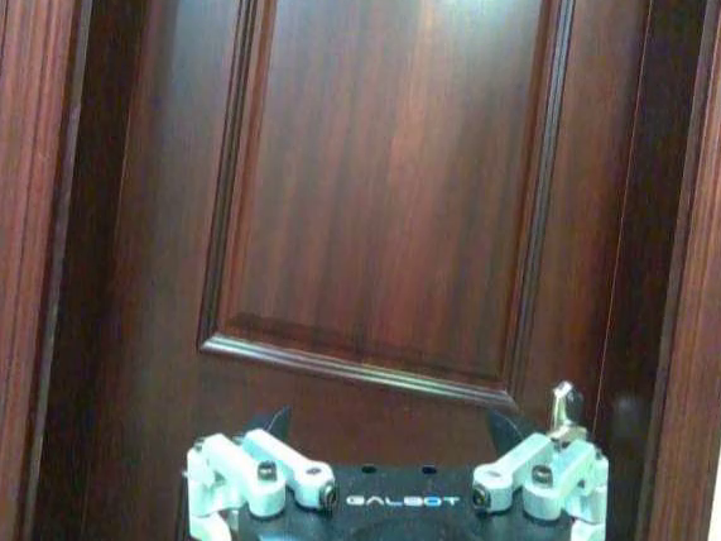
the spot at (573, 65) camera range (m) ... 0.589
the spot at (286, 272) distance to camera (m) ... 0.558
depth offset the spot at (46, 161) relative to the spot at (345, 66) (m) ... -0.137
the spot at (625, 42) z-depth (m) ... 0.592
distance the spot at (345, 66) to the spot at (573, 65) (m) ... 0.324
